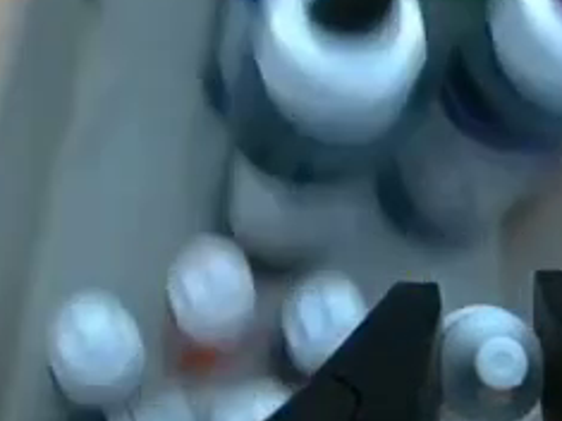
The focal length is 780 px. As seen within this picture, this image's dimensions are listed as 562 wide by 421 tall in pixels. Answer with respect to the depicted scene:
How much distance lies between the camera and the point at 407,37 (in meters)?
0.136

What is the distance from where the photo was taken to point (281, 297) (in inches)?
8.12

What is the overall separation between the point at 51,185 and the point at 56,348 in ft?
0.195

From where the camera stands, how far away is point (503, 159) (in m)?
0.169

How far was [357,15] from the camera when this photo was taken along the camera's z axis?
0.427 ft

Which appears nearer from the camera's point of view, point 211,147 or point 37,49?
point 37,49

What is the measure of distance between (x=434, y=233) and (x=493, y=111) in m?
0.060

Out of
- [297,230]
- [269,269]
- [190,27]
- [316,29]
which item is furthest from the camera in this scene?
[190,27]

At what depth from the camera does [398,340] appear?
8.2 cm

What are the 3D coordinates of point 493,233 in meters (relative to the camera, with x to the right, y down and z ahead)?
(0.062, 0.007, 0.220)

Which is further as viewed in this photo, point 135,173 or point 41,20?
point 135,173

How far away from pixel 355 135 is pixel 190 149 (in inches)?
3.51

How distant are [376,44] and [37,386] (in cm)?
11.8

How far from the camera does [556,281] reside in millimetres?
100

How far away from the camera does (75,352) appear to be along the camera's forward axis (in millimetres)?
164

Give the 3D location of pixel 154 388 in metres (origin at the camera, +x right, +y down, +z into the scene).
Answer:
(-0.029, 0.042, 0.196)

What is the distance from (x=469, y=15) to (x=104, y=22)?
0.373 ft

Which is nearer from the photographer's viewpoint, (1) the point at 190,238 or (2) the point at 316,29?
(2) the point at 316,29

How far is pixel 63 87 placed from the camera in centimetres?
21.3

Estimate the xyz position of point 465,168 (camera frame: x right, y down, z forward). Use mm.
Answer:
(43, -10, 176)

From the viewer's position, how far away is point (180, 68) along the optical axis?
23.3 cm

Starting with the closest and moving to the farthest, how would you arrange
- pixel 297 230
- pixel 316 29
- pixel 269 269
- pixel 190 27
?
pixel 316 29, pixel 297 230, pixel 269 269, pixel 190 27

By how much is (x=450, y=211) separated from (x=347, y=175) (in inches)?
1.89
